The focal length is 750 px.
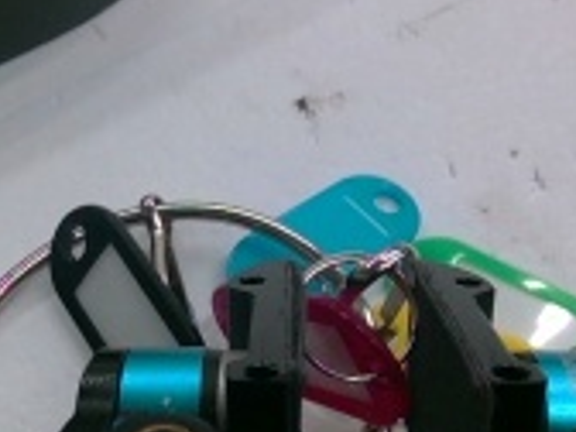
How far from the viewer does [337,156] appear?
17.8 centimetres

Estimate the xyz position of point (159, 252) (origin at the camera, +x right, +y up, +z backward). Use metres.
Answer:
(-0.026, -0.008, -0.153)

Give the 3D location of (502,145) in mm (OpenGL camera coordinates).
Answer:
(52, 17, -183)

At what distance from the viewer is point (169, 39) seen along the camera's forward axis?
0.197 m

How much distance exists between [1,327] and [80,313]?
0.72 inches

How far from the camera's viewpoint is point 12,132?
0.577 ft

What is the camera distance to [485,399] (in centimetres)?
7.5

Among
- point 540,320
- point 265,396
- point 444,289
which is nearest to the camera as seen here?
point 265,396

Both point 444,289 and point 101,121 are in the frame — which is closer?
point 444,289

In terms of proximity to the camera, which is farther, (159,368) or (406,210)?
(406,210)

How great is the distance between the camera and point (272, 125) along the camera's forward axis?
0.182 m

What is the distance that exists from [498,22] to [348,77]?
49mm

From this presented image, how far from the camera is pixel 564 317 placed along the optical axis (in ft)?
0.492

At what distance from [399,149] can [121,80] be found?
2.76 inches

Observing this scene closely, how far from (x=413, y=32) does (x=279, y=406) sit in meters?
0.150

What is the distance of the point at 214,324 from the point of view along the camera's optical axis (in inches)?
5.70

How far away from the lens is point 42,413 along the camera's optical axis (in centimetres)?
13.7

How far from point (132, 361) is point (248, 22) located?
0.138 metres

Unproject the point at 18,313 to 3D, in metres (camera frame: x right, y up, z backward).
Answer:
(-0.054, -0.020, -0.148)

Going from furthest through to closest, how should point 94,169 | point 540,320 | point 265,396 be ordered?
point 94,169
point 540,320
point 265,396

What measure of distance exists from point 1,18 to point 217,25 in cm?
5.4

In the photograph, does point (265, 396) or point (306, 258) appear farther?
point (306, 258)

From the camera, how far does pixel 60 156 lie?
0.172 metres
